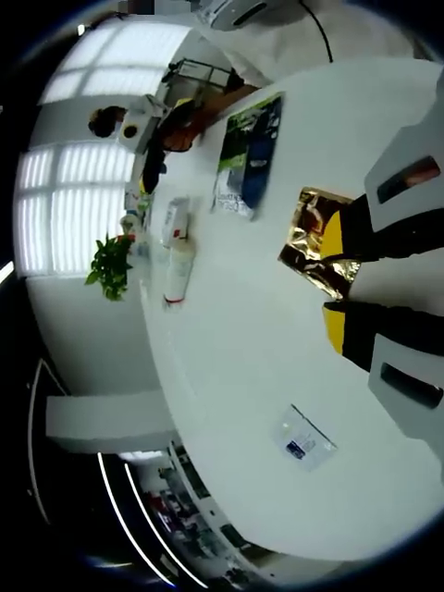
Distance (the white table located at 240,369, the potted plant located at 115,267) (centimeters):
91.5
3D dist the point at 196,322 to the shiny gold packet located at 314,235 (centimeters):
27.1
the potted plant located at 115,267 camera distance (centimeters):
86.9
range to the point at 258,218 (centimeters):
18.3
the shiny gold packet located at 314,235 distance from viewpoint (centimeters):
12.5
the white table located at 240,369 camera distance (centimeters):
22.0
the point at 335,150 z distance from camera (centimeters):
10.1
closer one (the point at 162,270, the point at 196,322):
point at 196,322
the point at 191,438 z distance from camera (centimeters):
50.6
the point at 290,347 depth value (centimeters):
15.3
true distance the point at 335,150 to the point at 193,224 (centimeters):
28.2
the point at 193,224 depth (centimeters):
34.2
